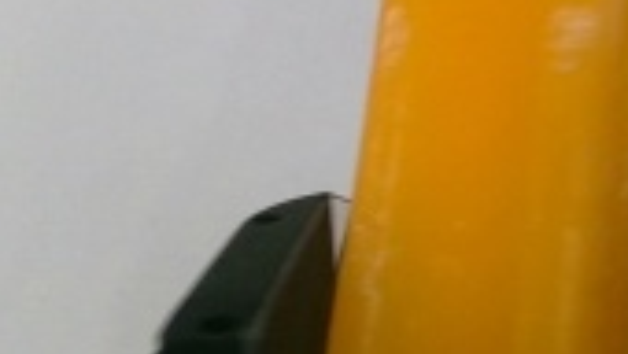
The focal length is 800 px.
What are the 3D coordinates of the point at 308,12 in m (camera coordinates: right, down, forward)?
(0.000, -0.040, 0.210)

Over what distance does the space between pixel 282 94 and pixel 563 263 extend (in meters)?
0.141

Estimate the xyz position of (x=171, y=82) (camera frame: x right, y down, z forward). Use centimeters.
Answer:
(-3.3, -2.2, 21.3)

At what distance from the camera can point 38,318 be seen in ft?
0.664

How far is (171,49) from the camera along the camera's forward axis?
21.6 centimetres

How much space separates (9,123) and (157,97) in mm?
38

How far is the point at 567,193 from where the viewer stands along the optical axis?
0.233 feet

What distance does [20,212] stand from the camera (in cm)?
21.3

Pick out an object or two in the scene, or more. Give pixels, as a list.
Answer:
- bar (511, 296)

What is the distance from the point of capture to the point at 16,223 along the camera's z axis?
21.2 centimetres

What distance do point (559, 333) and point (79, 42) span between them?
18.1 cm

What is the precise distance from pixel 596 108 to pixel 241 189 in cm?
13.3

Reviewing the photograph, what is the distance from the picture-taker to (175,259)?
19.8 cm

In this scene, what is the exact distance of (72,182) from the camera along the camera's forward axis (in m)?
0.212

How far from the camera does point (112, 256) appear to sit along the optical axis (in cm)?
20.3
